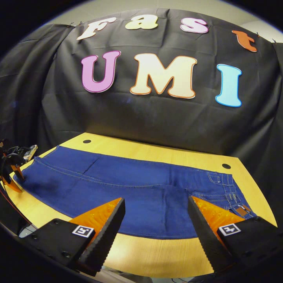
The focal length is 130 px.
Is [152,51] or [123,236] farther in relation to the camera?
[152,51]

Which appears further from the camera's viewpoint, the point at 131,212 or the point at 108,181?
the point at 108,181

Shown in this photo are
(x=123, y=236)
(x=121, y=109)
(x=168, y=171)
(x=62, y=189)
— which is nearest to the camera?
(x=123, y=236)

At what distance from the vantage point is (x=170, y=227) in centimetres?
22.7

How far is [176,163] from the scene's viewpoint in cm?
50.7

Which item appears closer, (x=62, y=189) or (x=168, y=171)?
(x=62, y=189)

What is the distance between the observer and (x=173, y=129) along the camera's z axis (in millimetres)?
612

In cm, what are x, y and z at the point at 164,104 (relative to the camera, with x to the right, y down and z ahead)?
(10.5, -20.7, 57.7)

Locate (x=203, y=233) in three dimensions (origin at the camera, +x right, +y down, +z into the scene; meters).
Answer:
(0.049, 0.088, 0.068)

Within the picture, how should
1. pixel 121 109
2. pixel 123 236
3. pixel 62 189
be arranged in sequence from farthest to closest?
pixel 121 109 → pixel 62 189 → pixel 123 236

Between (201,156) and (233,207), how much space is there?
0.359 metres

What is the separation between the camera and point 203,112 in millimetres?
547

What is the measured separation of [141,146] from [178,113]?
10.44 inches

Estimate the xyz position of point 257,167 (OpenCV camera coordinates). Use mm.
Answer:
(761, 196, 551)

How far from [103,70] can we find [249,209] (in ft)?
3.074

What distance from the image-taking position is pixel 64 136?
0.765m

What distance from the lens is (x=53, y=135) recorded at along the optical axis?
0.769m

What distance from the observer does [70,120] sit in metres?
0.712

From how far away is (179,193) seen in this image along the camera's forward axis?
34.1 cm

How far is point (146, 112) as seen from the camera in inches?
24.09

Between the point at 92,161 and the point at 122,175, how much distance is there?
0.153 meters

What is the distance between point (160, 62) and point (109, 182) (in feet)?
2.080

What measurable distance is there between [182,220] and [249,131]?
64.2 centimetres
